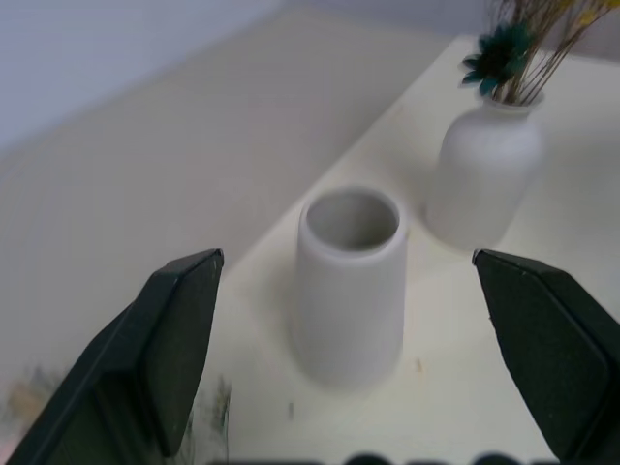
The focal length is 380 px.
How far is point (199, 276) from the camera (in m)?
0.09
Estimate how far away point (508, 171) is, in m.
0.28
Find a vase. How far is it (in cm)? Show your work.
Location: (491, 149)
Edges: (440, 156), (530, 182)
Apparent span = sqrt((530 - 440)^2 + (182 - 156)^2) = 94 px
True span: about 7.1 cm
Depth = focal length * true span / apparent span = 380 * 7.1 / 94 = 28.7 cm
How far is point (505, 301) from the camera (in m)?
0.09
